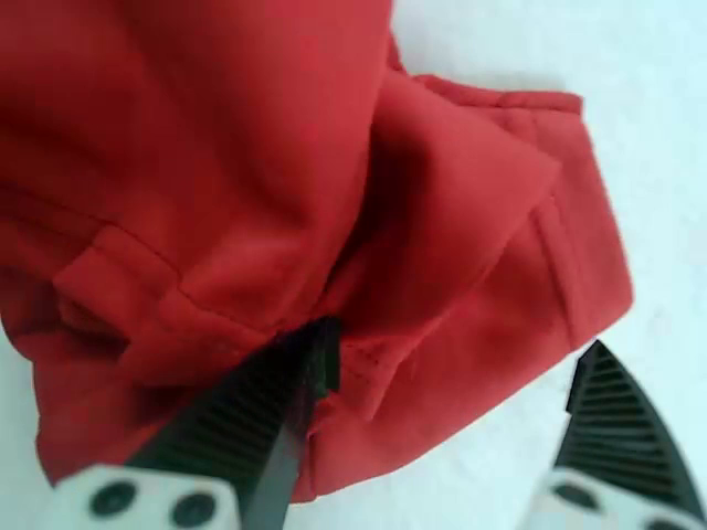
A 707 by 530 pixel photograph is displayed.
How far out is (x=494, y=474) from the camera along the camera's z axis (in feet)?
0.54

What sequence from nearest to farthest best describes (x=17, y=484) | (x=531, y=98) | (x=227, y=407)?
(x=227, y=407) < (x=531, y=98) < (x=17, y=484)

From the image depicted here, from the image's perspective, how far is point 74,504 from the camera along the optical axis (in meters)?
0.07

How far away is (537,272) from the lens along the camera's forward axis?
0.12 m

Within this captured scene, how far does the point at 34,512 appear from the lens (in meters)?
0.18

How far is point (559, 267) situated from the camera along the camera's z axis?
11.9 cm

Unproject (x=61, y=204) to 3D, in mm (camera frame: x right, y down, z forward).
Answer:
(-75, -15, 123)

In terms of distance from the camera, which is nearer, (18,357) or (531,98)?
(531,98)

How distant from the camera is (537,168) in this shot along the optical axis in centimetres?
10.4

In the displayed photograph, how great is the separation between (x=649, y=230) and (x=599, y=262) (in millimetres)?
26

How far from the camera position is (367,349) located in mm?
133

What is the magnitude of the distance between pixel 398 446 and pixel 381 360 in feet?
0.10

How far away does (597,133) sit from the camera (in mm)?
125

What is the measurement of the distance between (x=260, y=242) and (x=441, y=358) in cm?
6.1

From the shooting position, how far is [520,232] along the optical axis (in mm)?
118

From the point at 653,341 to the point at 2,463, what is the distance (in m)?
0.21

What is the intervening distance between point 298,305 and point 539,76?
3.17 inches

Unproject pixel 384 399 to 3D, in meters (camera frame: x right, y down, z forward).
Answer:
(0.006, 0.039, 0.144)

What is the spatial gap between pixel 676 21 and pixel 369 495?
162 mm

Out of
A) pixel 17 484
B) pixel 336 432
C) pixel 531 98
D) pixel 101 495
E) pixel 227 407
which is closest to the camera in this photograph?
pixel 101 495

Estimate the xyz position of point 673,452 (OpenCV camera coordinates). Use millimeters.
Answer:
(52, 32, 84)

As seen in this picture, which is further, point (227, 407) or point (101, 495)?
point (227, 407)

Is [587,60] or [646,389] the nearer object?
[587,60]
